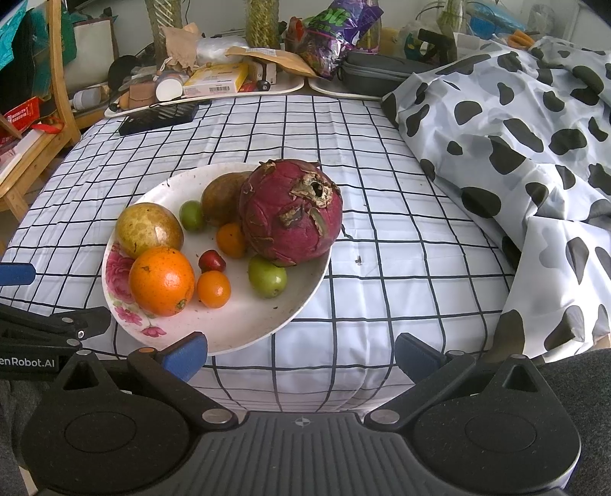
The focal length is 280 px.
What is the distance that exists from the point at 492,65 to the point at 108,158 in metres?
0.64

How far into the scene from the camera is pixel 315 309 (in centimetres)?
22.3

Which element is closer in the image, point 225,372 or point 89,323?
point 89,323

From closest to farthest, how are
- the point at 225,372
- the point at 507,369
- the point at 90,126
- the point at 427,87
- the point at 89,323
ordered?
the point at 507,369, the point at 89,323, the point at 225,372, the point at 427,87, the point at 90,126

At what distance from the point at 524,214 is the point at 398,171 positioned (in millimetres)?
167

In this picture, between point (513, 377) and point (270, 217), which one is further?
point (270, 217)

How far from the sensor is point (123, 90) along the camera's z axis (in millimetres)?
444

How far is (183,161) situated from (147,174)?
0.05 metres

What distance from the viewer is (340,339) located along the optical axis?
8.28 inches

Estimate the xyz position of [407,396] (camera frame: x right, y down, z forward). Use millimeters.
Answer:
(26, 33, 63)

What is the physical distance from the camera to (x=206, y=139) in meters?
0.37

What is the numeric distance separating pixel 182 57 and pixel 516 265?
0.65 metres

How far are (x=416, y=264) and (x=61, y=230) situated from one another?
0.42 meters

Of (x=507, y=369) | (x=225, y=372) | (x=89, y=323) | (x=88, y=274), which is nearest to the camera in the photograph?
(x=507, y=369)

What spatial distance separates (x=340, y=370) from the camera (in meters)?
0.21

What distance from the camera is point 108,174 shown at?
1.089 feet

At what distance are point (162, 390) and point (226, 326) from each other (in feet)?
0.47

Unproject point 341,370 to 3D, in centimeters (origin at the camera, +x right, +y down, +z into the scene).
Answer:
(3.1, 8.0, 20.7)

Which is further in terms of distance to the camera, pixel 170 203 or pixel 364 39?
pixel 364 39

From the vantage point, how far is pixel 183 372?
9.8 centimetres

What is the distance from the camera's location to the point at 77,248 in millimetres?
255

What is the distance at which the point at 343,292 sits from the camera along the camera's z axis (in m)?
0.23

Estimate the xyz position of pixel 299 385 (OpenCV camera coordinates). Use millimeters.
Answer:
(-2, 93, 208)
